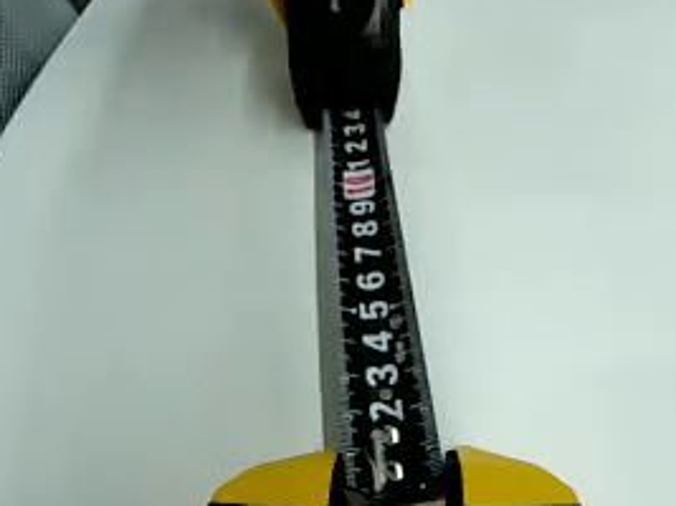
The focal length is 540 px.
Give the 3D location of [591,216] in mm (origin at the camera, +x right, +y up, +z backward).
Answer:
(90, 12, -176)

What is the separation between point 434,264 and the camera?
0.557ft

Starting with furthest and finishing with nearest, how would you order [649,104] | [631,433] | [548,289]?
1. [649,104]
2. [548,289]
3. [631,433]

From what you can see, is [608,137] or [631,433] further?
[608,137]

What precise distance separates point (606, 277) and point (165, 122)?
0.19m

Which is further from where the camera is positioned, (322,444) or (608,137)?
(608,137)

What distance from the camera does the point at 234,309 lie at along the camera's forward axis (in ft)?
0.54

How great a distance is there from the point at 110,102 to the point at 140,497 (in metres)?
0.19

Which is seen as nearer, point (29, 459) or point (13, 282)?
point (29, 459)

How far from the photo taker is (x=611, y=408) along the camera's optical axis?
134 mm

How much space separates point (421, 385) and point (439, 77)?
0.506ft

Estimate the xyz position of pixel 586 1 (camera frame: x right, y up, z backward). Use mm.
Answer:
(150, 152, -275)

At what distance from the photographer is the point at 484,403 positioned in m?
0.14

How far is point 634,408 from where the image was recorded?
132mm

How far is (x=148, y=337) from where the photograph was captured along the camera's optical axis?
161 millimetres

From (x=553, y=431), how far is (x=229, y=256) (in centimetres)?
11.5

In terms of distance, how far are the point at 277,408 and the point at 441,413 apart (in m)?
0.04

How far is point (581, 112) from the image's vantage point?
210 mm

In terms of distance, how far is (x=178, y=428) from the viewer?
5.60 inches

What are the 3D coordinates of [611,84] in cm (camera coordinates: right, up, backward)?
(12.9, 7.8, -22.1)

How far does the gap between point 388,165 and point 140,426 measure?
11.6 cm

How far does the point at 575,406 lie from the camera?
5.35 inches

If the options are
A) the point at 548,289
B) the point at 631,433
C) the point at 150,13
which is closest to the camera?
the point at 631,433
